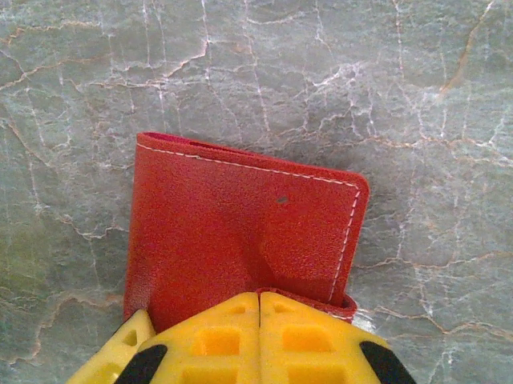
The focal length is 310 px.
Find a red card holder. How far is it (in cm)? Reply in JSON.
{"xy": [230, 222], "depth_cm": 9.9}
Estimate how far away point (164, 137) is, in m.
0.110
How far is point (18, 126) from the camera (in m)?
0.128
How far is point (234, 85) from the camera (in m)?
0.106
